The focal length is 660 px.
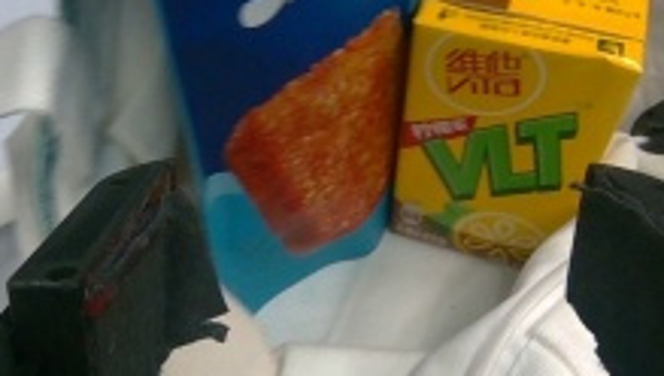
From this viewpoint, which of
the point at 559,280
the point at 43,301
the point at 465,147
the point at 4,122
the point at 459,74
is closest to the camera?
the point at 43,301

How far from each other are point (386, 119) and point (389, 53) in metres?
0.026

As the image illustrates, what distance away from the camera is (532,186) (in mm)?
220

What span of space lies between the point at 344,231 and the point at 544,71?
92 mm

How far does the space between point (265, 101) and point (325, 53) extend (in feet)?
0.072

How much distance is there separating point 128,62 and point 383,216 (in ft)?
0.464

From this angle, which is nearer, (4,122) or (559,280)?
(559,280)

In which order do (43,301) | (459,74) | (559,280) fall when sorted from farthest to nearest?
(459,74)
(559,280)
(43,301)

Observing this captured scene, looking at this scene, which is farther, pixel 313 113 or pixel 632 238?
pixel 313 113

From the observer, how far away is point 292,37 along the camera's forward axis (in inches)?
6.53

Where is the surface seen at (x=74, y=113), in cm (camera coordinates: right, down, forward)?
(-5.5, -1.6, 14.0)

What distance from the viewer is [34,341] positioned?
6.9 centimetres

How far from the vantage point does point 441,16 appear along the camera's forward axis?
0.189m

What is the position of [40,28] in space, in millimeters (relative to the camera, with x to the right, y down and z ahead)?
(-62, -34, 139)

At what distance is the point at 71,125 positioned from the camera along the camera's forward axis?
140mm

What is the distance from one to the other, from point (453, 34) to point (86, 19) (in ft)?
0.324

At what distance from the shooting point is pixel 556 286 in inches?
6.84

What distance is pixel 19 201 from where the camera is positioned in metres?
0.198

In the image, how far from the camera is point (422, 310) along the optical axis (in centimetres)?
25.0

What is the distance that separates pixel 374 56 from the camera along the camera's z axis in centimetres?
19.7

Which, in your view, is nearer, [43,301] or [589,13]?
[43,301]

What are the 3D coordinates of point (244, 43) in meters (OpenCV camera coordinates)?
(-0.021, -0.034, 0.155)

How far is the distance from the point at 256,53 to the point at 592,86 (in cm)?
9.5
